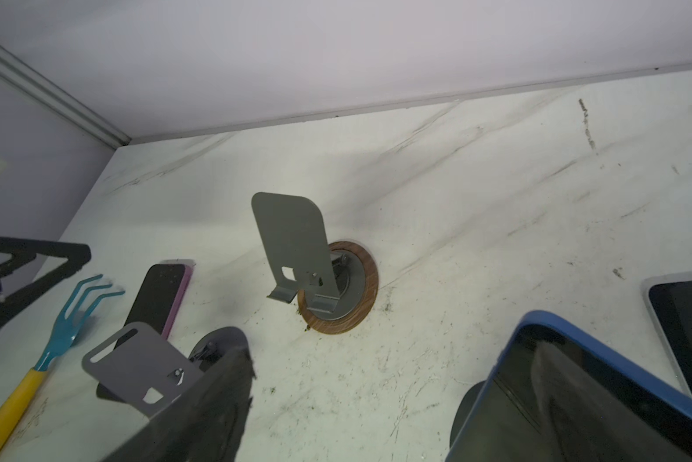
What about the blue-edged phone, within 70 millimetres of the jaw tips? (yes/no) yes
